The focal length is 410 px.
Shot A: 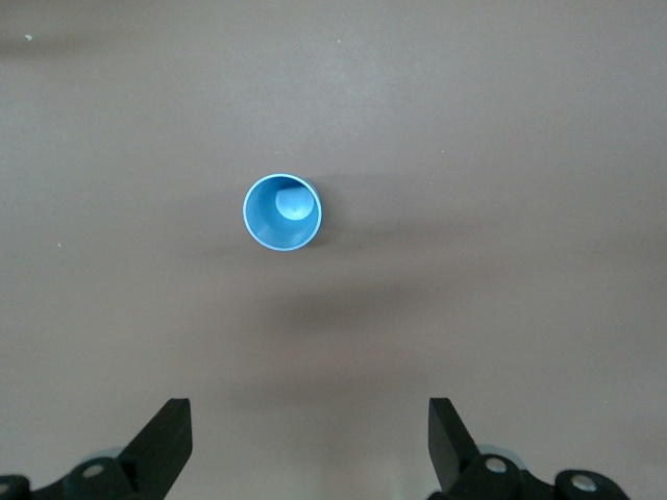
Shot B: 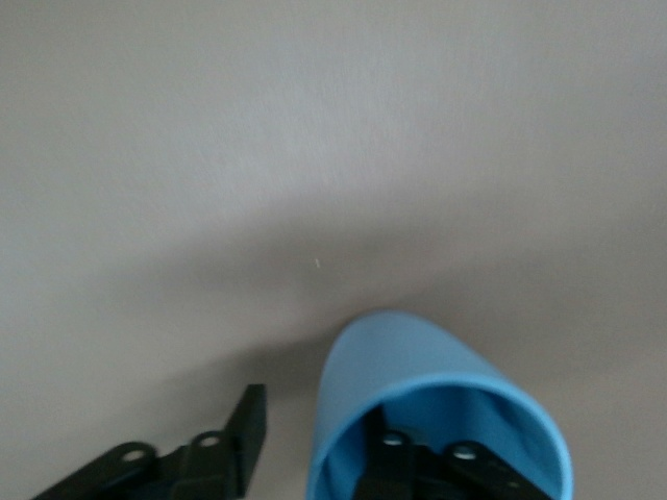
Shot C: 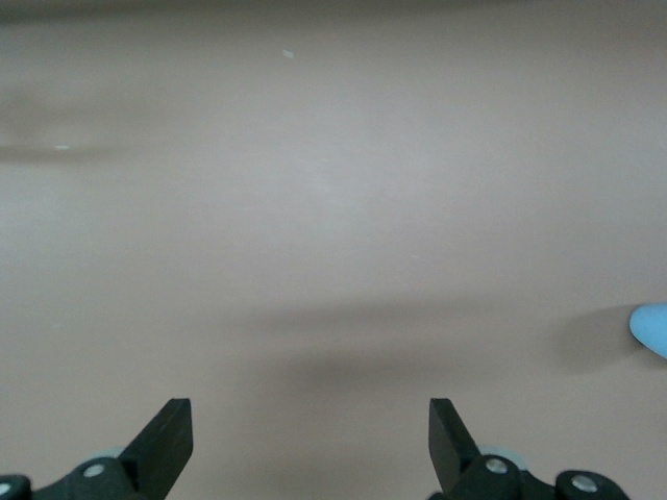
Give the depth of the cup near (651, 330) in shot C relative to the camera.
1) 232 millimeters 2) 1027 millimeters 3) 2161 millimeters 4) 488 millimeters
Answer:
4
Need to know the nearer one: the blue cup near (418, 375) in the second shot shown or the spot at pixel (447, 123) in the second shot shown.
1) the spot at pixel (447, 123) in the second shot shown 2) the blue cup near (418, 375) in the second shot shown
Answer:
2
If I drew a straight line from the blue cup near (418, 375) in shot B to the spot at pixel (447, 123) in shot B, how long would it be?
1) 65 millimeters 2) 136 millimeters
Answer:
2
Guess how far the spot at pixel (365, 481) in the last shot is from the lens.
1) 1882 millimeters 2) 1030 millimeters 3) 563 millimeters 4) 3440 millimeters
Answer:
3
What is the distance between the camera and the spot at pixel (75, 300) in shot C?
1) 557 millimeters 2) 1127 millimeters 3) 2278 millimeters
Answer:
1
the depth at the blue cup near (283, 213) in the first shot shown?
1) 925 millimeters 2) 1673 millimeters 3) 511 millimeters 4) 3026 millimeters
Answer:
3
